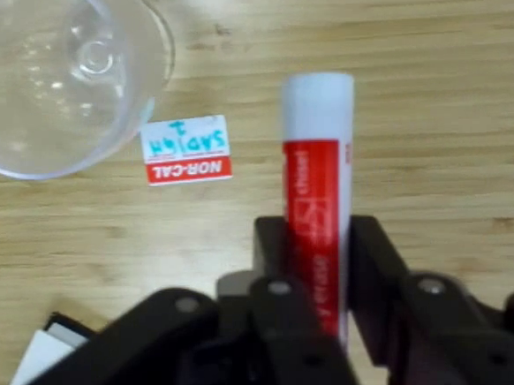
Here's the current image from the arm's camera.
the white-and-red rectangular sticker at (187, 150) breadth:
5.2 centimeters
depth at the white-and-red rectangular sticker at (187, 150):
38.1 centimeters
